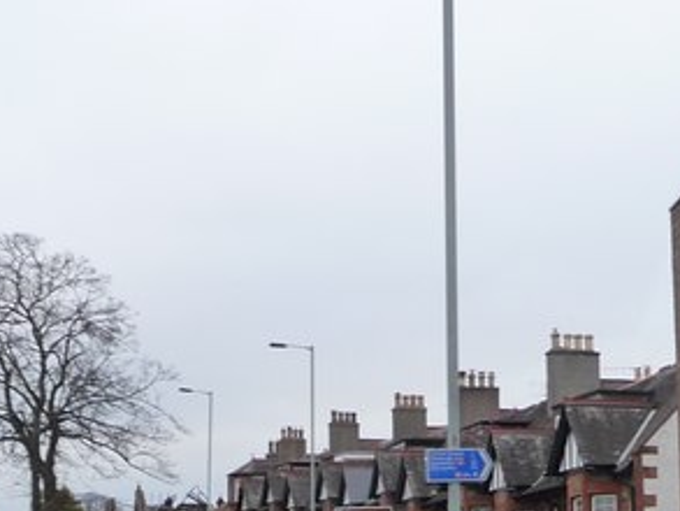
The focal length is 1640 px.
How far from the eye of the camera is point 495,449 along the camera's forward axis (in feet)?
179

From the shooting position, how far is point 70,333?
197ft

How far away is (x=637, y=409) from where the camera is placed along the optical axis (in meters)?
47.9

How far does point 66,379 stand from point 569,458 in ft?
68.4

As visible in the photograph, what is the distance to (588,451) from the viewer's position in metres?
46.2

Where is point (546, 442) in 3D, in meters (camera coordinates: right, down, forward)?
(6.88, 6.24, 55.02)

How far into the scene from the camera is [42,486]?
60.5 metres

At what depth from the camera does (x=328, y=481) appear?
255 ft

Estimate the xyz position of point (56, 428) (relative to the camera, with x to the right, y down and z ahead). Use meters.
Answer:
(-10.46, 6.39, 60.09)

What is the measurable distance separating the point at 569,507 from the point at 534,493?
350cm

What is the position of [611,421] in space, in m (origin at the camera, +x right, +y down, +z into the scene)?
(7.76, 4.76, 47.31)

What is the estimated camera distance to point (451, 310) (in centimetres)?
1641

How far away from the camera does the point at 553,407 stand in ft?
173

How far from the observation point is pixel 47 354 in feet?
197
